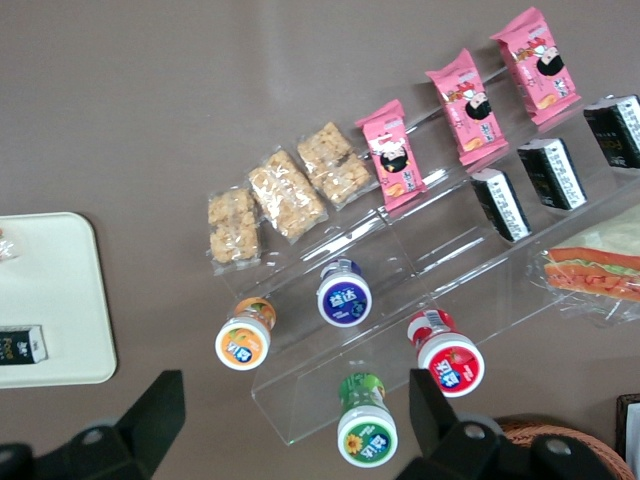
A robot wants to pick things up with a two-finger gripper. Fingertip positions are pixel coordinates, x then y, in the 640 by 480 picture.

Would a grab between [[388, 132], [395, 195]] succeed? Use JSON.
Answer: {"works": false, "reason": "too_narrow"}

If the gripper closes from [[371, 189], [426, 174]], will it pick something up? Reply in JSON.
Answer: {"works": true}

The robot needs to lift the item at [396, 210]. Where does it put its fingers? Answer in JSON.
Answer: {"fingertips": [[366, 172], [418, 156]]}

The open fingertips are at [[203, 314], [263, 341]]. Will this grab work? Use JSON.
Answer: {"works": false, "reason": "finger_hits_object"}

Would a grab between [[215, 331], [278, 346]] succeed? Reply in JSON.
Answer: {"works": true}

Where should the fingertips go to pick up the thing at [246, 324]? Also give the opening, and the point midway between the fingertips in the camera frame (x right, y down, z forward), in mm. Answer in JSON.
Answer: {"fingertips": [[217, 319], [278, 348]], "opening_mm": 76, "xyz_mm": [-86, 105, 433]}

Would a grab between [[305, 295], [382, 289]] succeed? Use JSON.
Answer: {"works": true}

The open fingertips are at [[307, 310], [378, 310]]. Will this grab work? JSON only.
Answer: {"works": true}

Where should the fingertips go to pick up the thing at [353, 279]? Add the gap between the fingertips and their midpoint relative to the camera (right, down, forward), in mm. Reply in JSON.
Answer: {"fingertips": [[310, 296], [378, 289]], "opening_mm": 75, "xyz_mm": [22, 57, 424]}

